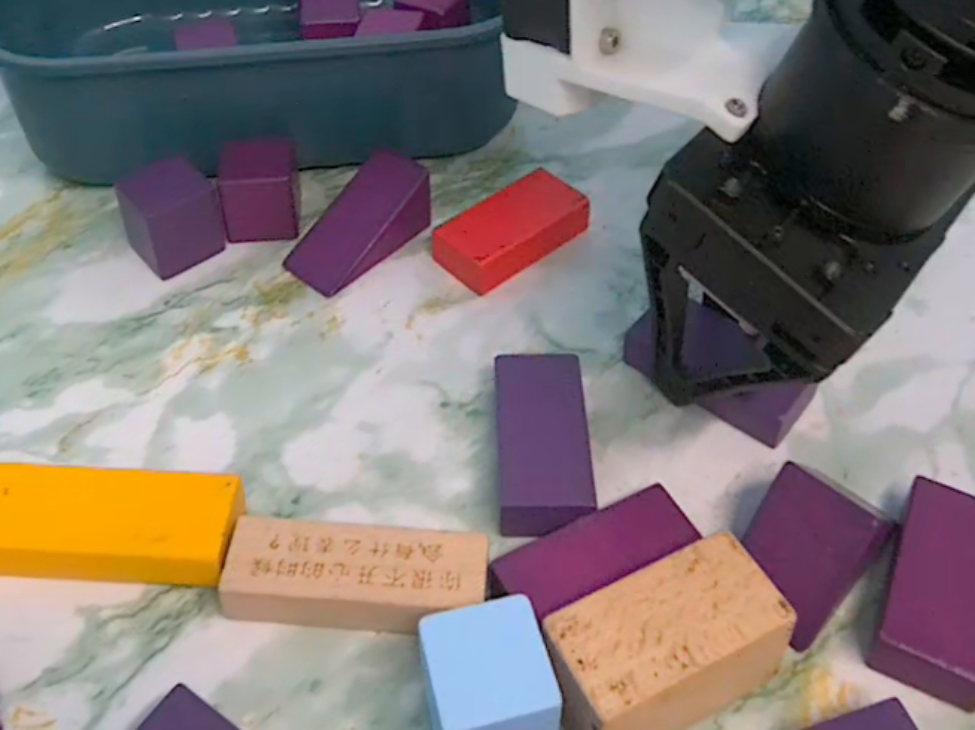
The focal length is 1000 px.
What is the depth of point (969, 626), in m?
0.27
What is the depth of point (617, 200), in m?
0.43
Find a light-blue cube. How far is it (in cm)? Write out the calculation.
Location: (494, 687)
Endpoints: (430, 693), (554, 672)
Apparent size = sqrt((554 - 430)^2 + (693 - 672)^2) = 126 px
Real size ≈ 3.1 cm
Distance from the camera = focal length * real size / apparent size = 1000 * 3.1 / 126 = 24.6 cm
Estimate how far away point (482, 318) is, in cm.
38.2
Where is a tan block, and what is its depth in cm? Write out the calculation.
Location: (673, 636)
Endpoints: (566, 698), (780, 593)
Apparent size = sqrt((780 - 566)^2 + (698 - 593)^2) = 238 px
Real size ≈ 6.3 cm
Distance from the camera = focal length * real size / apparent size = 1000 * 6.3 / 238 = 26.5 cm
